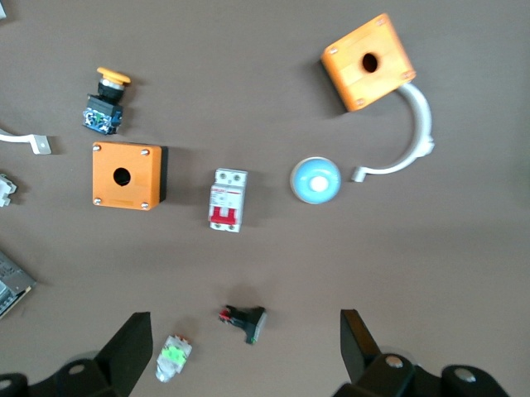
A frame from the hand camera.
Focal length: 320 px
> If the orange box located at column 367, row 64 were pushed sideways toward the image's nearest edge, would it go right or left? Return JSON.
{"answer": "right"}
> Which side of the orange box located at column 367, row 64 do I nudge, right or left, so it ends up closer to the middle of the image? Return JSON.
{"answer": "right"}
